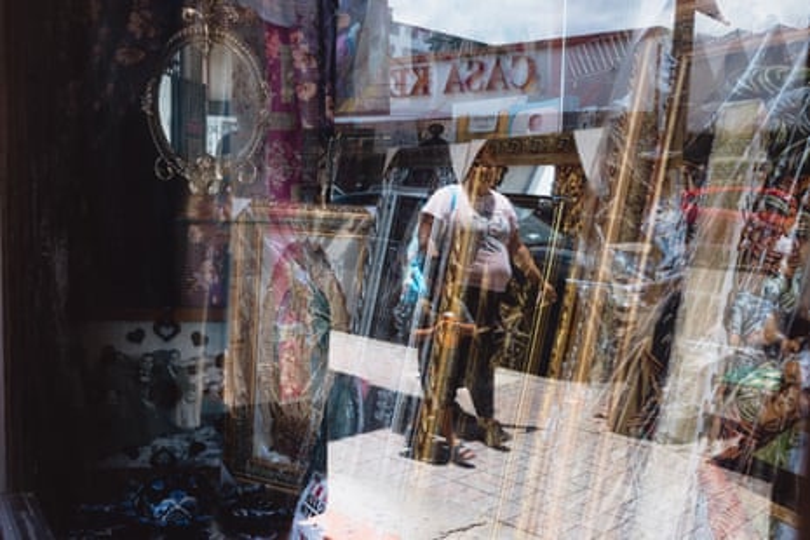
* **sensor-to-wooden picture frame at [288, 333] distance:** 3.19m
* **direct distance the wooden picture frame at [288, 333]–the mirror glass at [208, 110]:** 0.72m
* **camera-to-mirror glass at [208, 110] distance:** 3.21m
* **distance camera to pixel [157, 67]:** 3.16m
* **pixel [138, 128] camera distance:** 3.17m
